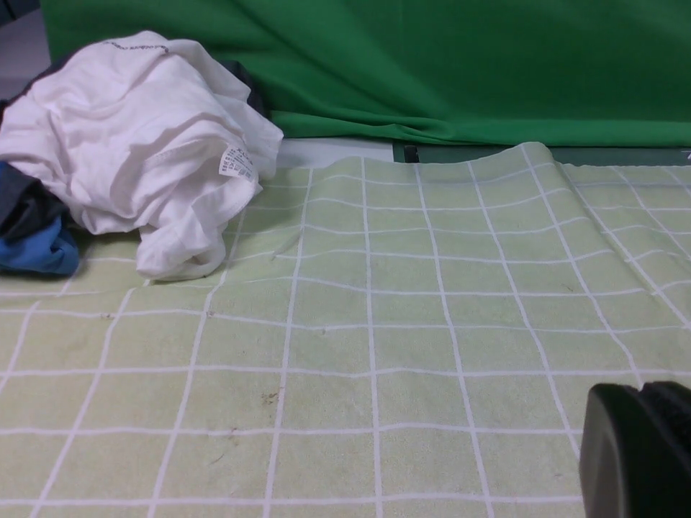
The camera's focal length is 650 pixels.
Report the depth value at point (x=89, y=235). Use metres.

~0.473 m.

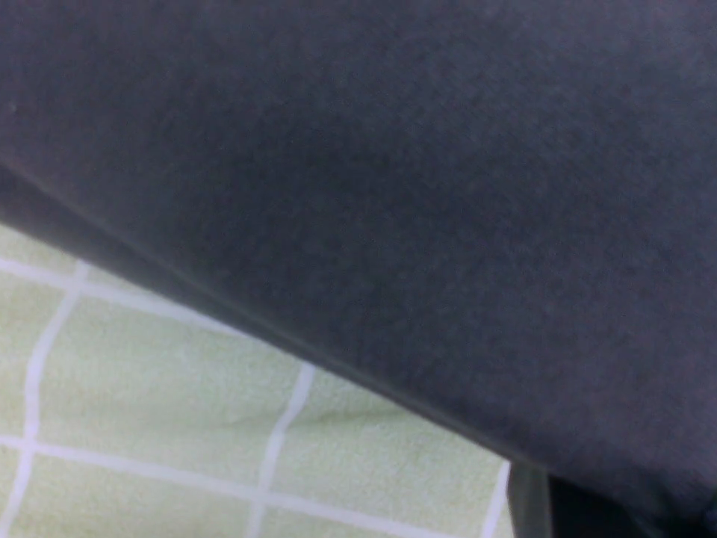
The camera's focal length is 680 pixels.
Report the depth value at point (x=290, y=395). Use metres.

~0.137 m.

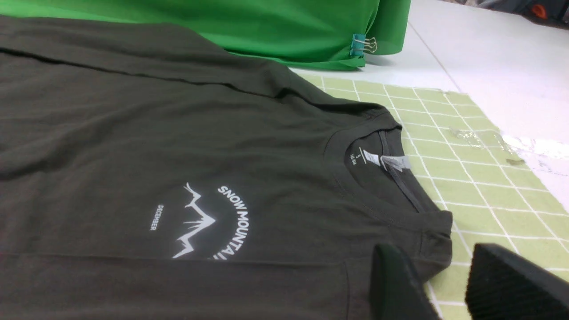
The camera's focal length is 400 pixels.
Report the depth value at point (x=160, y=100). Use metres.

~0.485 m.

